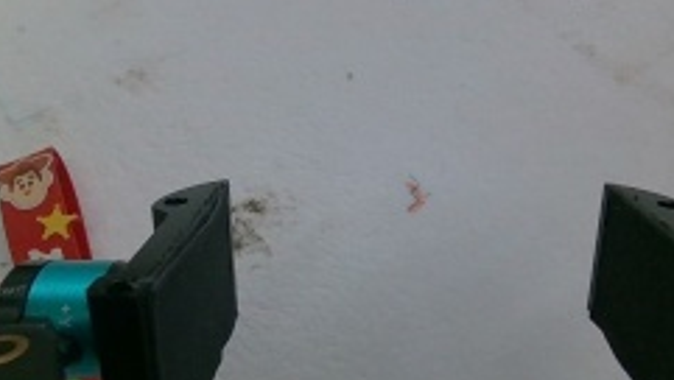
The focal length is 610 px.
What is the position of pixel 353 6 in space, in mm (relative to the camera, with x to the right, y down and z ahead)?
(7, -70, 233)

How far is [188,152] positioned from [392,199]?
0.067m

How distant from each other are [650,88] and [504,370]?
118 mm

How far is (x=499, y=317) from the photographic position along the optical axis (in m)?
0.166

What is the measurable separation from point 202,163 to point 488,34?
114 mm

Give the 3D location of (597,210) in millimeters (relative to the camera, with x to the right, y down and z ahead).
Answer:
(80, 6, 183)

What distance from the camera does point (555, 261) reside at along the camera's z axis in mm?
175

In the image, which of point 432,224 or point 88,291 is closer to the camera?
point 88,291

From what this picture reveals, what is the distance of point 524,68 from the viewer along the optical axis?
0.707 ft

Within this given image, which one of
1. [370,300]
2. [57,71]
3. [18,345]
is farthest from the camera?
[57,71]

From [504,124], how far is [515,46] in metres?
0.038

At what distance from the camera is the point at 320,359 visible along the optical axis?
160mm

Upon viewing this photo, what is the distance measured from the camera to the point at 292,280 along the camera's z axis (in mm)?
172

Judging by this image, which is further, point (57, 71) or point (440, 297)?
point (57, 71)

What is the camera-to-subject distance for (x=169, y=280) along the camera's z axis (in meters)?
0.077

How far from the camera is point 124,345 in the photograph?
72mm

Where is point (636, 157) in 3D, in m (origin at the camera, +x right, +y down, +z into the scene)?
(0.097, -0.010, 0.194)

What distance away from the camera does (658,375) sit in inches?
3.26

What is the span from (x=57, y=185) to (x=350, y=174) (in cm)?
8.5

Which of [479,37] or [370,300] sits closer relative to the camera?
[370,300]

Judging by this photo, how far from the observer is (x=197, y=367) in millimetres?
85

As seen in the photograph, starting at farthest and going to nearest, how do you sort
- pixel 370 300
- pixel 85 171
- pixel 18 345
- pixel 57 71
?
1. pixel 57 71
2. pixel 85 171
3. pixel 370 300
4. pixel 18 345

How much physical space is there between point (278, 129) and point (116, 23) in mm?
81
